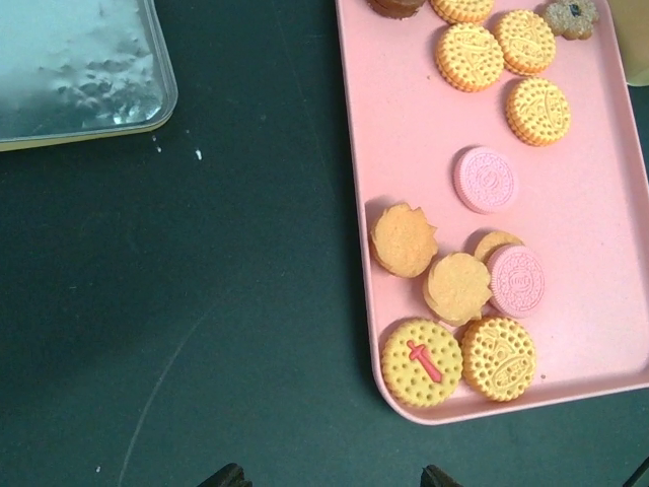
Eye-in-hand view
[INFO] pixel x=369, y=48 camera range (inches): 11
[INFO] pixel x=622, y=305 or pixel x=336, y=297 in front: pixel x=336, y=297
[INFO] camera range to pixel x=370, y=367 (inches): 10
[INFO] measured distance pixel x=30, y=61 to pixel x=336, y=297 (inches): 8
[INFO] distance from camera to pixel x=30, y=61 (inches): 9
